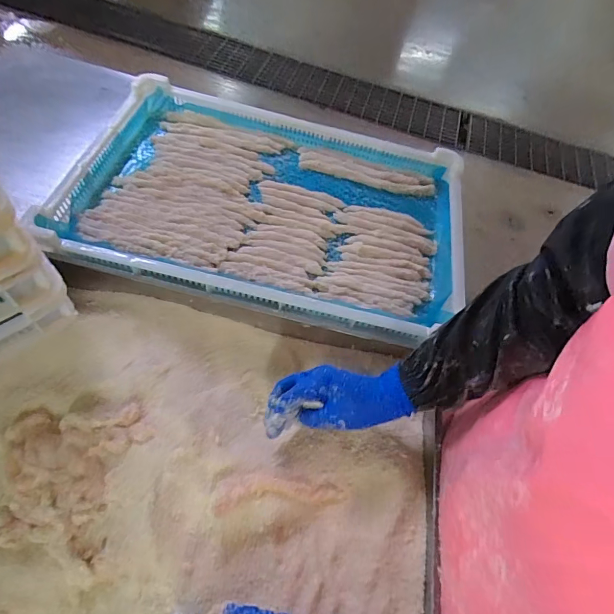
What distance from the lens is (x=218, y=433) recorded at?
477 mm

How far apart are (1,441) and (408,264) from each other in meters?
0.574

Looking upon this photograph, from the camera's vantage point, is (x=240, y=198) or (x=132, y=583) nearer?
(x=132, y=583)

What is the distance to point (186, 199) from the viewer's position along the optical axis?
61.8 centimetres

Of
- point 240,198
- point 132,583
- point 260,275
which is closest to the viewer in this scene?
point 132,583

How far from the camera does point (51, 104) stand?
2.782ft

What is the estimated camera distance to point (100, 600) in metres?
0.397

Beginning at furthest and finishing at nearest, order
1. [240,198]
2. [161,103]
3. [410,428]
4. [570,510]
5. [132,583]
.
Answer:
[161,103]
[240,198]
[410,428]
[132,583]
[570,510]

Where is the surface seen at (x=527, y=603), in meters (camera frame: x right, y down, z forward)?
(0.126, 0.170, 0.230)

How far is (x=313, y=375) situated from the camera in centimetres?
44.8

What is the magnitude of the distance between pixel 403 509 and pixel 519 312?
0.808 feet

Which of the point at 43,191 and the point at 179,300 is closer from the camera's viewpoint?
the point at 179,300

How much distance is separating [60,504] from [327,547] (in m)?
0.284

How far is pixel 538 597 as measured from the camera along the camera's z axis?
0.221 metres

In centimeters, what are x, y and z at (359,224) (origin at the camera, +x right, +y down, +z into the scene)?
(8.6, -13.3, 64.7)

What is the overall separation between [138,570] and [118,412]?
0.161 metres

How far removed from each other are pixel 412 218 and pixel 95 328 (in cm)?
51.1

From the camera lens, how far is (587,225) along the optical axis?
34.2 centimetres

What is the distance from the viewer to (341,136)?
721mm

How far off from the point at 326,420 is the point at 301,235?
0.294m

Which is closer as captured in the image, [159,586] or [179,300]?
[159,586]

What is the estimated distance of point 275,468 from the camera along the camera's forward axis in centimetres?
44.9

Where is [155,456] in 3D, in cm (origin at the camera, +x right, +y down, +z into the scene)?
(-16.9, 16.7, 44.7)
